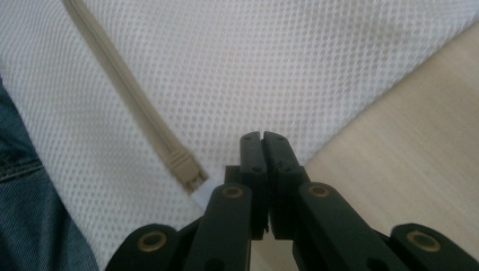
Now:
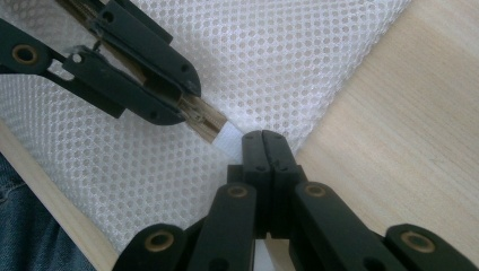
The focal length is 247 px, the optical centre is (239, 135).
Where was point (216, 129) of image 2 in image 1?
moved
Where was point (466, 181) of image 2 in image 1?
[453, 192]
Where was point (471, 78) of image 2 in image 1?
[464, 104]
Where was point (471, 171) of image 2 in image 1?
[459, 184]
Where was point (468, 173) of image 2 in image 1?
[455, 186]
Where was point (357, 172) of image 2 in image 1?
[359, 176]
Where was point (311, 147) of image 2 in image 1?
[321, 152]
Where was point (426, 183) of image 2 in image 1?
[418, 191]
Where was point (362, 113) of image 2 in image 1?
[367, 126]
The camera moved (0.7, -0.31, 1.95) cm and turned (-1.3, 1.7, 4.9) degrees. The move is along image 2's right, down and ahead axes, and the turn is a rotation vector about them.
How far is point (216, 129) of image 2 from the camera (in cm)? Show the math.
Match in image 1: it moved, so can't triangulate
Depth by eye ≈ 10.9 cm
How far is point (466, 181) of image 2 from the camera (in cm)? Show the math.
Match in image 1: (453, 192)
Lens distortion: small
Corrected for the turn = (453, 192) rotated by (1.3, -1.7, -4.9) degrees = (443, 167)
Disparity in x = 443 - 466 = -23 px
Pixels from centre = 443 - 239 = 204 px
Depth = (focal length · move right - pixels from centre · move ahead) / disparity = (247 · 0.7 - 204 · 1.95) / (-23) = (172.9 - 397.8) / (-23) = -224.9 / (-23) = 9.8 cm
